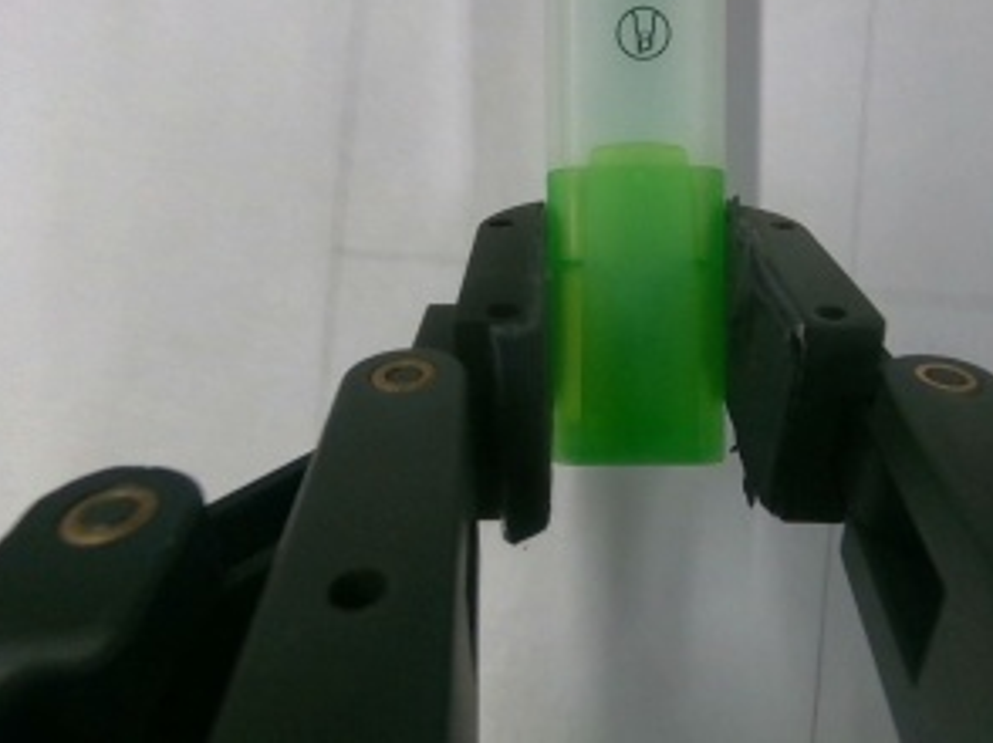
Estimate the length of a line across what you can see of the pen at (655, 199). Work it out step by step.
Real span ≈ 2.1 cm
Edge pixels: (548, 199), (724, 199)
Span in pixels = 724 - 548 = 176 px
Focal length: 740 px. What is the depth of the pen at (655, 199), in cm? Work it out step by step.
Depth = focal length · real span / span in pixels = 740 · 2.1 / 176 = 8.8 cm
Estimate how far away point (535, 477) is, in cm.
7.9
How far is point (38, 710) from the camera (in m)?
0.045
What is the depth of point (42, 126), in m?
0.148
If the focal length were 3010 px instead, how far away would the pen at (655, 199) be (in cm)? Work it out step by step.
Depth = focal length · real span / span in pixels = 3010 · 2.1 / 176 = 35.9 cm
